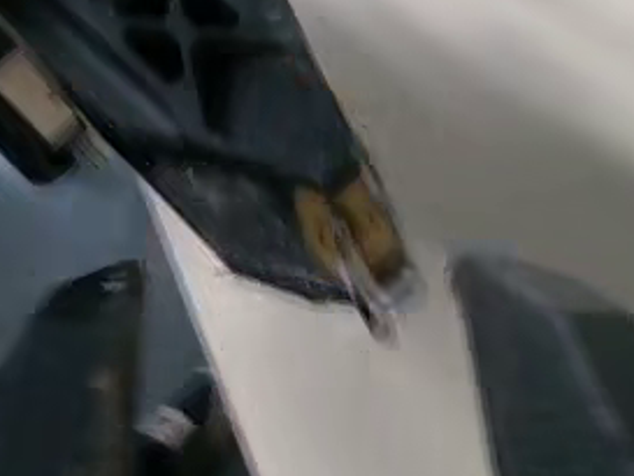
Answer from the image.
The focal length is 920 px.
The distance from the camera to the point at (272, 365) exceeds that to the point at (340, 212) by 15.3 centimetres.
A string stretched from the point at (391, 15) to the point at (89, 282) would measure 20.8 centimetres.
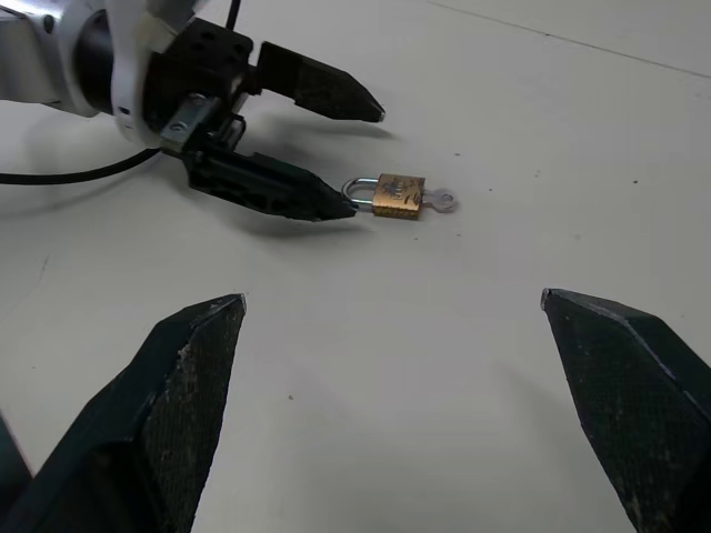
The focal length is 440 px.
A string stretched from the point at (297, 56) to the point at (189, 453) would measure 21.4 centimetres.
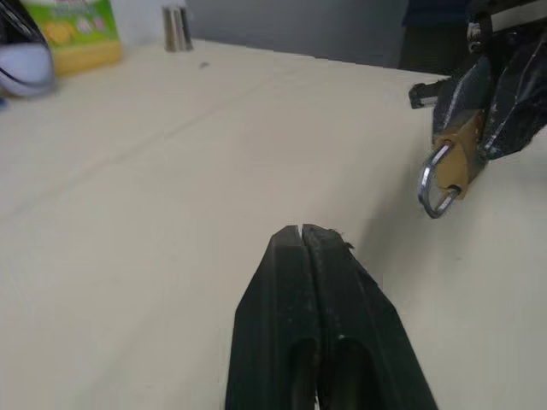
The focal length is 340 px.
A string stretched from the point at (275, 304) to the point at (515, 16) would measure 15.4 centimetres.
